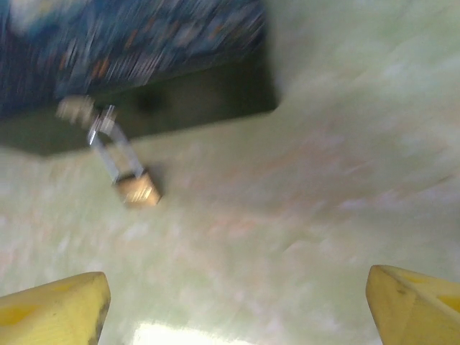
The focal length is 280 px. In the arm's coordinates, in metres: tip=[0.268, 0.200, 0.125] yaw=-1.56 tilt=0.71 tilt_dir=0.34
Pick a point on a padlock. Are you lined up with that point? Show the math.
Padlock: pixel (134, 186)
Going straight down, the gripper lands at: (280, 258)
Error right in the image ≈ -0.102 m
Error up in the image ≈ 0.054 m
Image right, in the arm's axes = (cos(yaw), sin(yaw)) = (cos(-1.56), sin(-1.56)) = (0.011, -1.000)
Image up, in the arm's axes = (-sin(yaw), cos(yaw)) = (1.000, 0.011)
Move = error right × image right + error up × image up = -0.102 × (0.011, -1.000) + 0.054 × (1.000, 0.011) = (0.053, 0.103) m
New position = tip + move = (0.268, 0.200) + (0.053, 0.103) = (0.321, 0.303) m
Length of the move = √(0.053² + 0.103²) = 0.116 m
Lined up (within 0.02 m)? 0.116 ≥ 0.02, so no
